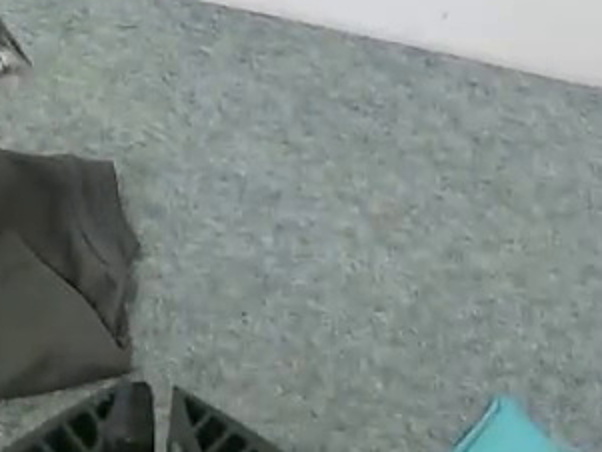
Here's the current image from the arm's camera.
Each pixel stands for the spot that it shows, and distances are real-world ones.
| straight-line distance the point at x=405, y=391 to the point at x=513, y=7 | 291 mm |
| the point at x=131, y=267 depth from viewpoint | 440 mm |
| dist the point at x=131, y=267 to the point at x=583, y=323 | 267 mm |
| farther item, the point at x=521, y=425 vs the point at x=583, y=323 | the point at x=583, y=323 |
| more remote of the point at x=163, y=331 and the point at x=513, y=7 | the point at x=513, y=7 |
